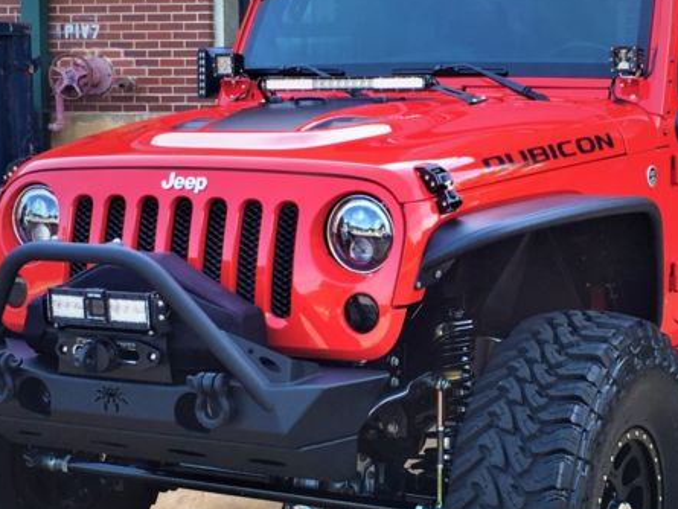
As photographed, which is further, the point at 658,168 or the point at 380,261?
the point at 658,168

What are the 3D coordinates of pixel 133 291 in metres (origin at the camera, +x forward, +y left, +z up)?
(3.47, 0.46, -0.08)

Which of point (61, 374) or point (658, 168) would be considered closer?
point (61, 374)

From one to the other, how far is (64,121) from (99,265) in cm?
823

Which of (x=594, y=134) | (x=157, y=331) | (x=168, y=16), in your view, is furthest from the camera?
(x=168, y=16)

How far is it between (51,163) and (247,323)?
0.78 metres

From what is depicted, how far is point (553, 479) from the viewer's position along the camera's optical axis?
3352mm

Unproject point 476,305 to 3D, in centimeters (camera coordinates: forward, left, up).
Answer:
(391, -35, -13)

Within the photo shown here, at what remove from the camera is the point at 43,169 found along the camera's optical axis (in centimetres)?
390

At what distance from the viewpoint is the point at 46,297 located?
360 centimetres

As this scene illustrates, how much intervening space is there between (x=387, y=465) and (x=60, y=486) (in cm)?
110

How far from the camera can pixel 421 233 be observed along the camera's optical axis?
3.43 m

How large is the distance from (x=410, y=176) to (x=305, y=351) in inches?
18.4

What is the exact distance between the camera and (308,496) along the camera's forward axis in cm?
366

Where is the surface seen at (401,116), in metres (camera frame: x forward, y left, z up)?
(4.07, -0.17, 0.37)

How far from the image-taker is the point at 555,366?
3.53 m

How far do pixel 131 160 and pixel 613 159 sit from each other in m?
1.33

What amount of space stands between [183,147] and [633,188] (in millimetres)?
1295

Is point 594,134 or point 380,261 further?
point 594,134

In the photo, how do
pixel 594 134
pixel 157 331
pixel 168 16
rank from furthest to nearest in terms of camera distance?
pixel 168 16, pixel 594 134, pixel 157 331

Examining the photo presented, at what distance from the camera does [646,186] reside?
4358 millimetres

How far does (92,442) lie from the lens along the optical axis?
3.64 m

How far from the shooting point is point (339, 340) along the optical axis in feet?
11.4
